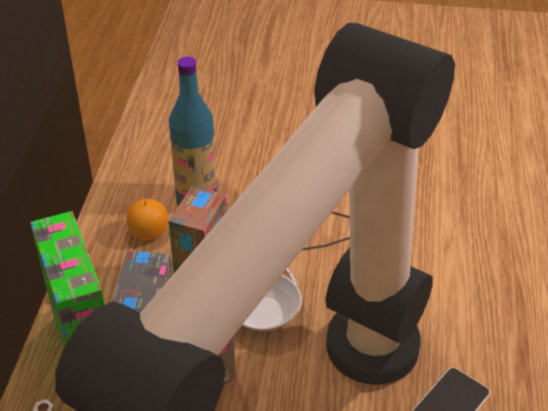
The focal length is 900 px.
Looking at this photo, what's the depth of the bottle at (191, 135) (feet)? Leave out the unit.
5.0

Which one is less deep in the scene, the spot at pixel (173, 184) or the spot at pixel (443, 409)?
spot at pixel (443, 409)

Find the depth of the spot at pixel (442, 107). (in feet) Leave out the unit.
3.4

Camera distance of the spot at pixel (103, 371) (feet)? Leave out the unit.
2.7

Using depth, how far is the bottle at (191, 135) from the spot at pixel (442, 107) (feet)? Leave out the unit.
1.9

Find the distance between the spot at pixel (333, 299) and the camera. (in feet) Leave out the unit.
4.3

